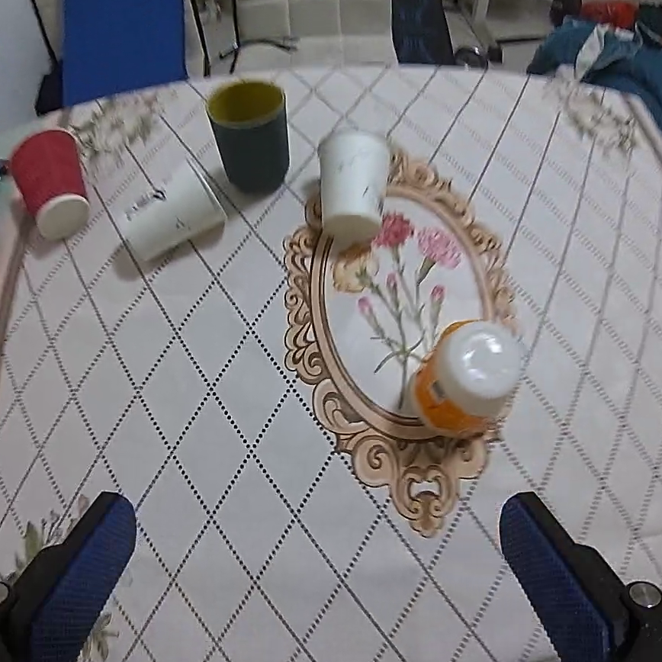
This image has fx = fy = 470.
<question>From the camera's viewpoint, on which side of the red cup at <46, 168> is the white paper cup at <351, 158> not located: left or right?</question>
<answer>left</answer>
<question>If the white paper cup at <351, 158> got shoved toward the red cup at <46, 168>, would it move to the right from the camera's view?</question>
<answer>no</answer>
